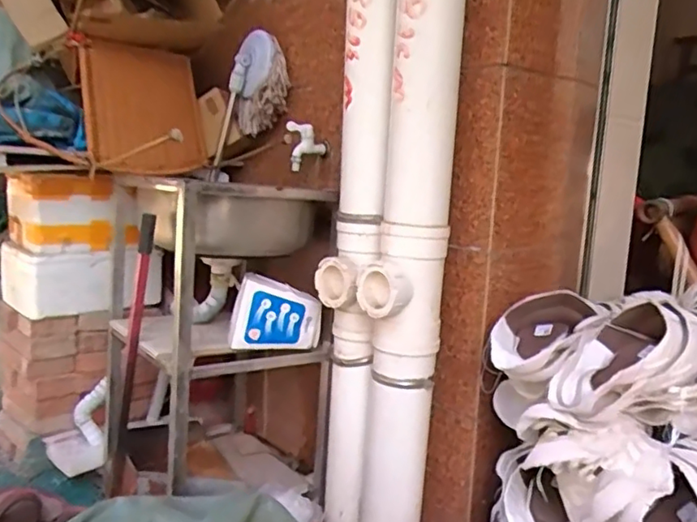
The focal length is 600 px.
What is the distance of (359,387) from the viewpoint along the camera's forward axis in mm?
1129

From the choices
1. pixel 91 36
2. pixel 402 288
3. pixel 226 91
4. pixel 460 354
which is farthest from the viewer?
pixel 226 91

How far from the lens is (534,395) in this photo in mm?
947

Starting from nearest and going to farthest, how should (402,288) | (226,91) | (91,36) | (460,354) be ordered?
(402,288)
(460,354)
(91,36)
(226,91)

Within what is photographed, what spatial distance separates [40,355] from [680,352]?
1.318 meters

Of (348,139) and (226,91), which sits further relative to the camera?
(226,91)

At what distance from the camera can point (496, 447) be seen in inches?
41.63

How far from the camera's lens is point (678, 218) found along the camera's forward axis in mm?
1360

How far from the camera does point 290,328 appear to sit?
1.187 metres

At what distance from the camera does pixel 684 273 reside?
1.267m

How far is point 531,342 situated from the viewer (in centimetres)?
100.3

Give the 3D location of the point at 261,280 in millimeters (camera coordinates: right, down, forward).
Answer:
(-169, 39, 1167)

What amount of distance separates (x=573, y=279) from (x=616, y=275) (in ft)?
0.899

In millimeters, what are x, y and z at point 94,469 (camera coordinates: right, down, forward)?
(-587, 483, 1383)

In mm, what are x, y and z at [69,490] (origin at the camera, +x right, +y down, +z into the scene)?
(-642, 529, 1377)

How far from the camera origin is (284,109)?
4.657 feet

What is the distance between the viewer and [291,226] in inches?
47.39

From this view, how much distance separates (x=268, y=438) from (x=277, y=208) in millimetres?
723

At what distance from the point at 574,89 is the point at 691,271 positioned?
1.614 feet

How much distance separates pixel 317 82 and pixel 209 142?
0.337m

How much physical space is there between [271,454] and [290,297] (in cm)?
48.8

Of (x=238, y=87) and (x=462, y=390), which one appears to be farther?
(x=238, y=87)

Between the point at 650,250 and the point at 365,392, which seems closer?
the point at 365,392
